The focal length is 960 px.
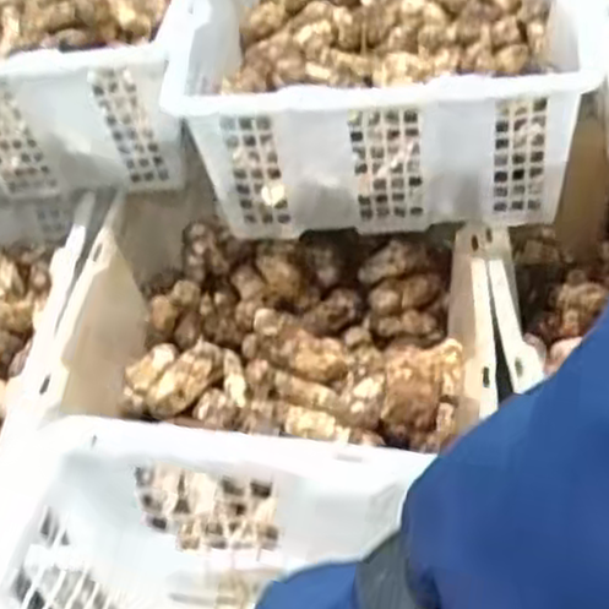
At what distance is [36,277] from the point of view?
3.127 ft

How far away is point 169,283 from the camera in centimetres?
98.4

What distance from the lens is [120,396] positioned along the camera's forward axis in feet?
2.818

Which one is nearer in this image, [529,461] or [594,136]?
[529,461]

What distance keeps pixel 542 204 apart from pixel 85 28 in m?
0.490

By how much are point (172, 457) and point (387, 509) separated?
10.8 centimetres

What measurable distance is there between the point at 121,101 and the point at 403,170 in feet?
0.827

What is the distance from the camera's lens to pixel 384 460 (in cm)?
46.6

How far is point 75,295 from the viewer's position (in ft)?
2.714

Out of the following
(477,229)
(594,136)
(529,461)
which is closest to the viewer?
(529,461)

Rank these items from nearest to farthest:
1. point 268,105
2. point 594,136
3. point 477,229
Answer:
point 268,105 < point 477,229 < point 594,136

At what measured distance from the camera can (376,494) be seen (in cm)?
46.0

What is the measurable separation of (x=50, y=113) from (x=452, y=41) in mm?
379

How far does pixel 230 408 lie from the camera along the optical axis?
0.827 meters

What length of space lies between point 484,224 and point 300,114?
20.2cm

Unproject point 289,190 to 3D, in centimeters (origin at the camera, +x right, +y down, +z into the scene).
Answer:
(-1.2, -9.8, 82.9)

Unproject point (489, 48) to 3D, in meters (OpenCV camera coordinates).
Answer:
(0.180, -0.250, 0.922)

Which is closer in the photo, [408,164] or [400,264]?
[408,164]

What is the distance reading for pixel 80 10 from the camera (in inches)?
37.90

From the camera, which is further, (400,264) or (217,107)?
(400,264)

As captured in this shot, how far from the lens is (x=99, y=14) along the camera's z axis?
100.3cm

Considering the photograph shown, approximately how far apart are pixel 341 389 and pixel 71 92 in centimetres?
34.4

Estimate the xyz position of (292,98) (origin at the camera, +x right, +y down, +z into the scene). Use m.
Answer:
(-0.010, -0.161, 0.751)
